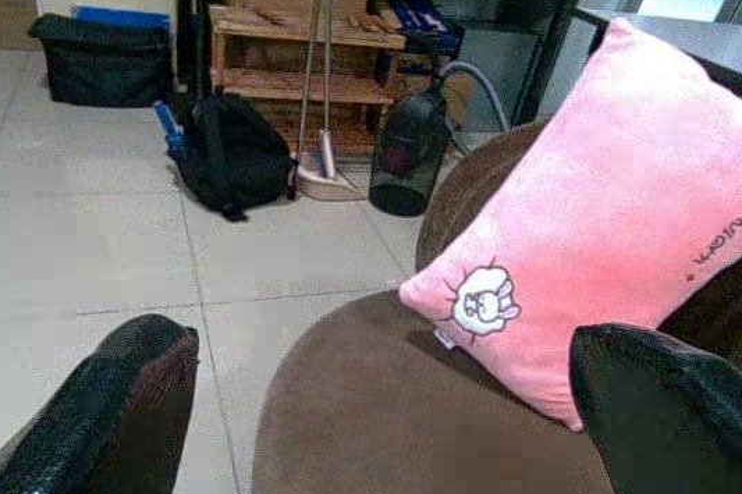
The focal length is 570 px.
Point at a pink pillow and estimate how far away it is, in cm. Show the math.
Pixel: (654, 180)
Endpoints: (493, 373), (725, 90)
Apparent size = √((725 - 493)² + (373 - 90)²) = 366 px
True size ≈ 34.6 cm
Depth = focal length × true size / apparent size = 570 × 34.6 / 366 = 53.9 cm
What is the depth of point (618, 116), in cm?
54.5
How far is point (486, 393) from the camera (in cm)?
62.4
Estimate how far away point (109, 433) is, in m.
0.066
